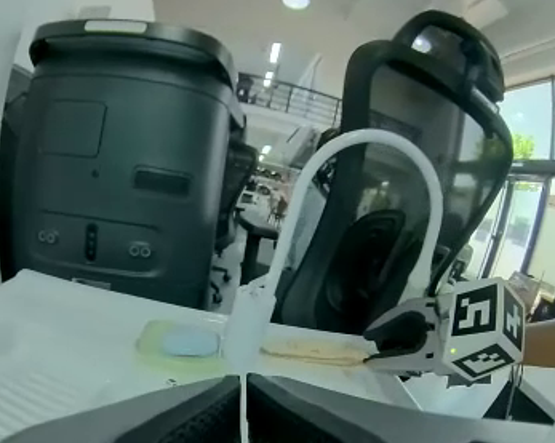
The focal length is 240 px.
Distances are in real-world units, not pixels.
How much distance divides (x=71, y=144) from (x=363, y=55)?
1.926ft

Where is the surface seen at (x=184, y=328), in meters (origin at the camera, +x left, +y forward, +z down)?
(0.141, 0.330, 0.165)

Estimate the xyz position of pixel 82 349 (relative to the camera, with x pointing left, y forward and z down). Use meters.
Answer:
(0.272, 0.241, 0.177)

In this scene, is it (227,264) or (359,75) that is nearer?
(359,75)

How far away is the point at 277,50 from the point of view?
5.014 m

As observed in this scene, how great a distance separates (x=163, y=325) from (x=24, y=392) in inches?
8.64

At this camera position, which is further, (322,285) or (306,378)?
(322,285)

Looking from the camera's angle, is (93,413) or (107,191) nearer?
(93,413)

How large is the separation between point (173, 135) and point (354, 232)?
432 millimetres

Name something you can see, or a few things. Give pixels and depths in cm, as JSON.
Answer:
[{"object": "packet", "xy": [315, 352], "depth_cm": 36.1}]

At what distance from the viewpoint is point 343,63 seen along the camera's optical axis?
523.0 centimetres

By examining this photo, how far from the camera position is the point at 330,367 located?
1.157 ft

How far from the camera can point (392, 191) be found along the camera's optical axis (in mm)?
477

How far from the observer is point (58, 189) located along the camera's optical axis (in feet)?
1.328

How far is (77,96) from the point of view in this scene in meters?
0.393

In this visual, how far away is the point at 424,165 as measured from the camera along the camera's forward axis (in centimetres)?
29.5

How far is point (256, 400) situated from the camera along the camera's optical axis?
85mm

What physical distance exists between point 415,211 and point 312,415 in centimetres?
53.7
